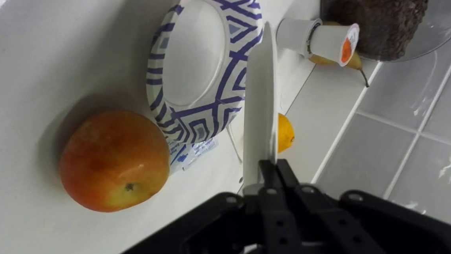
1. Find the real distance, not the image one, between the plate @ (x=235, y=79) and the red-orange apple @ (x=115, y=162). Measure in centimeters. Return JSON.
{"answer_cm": 19.1}
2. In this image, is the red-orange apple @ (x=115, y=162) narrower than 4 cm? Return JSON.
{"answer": false}
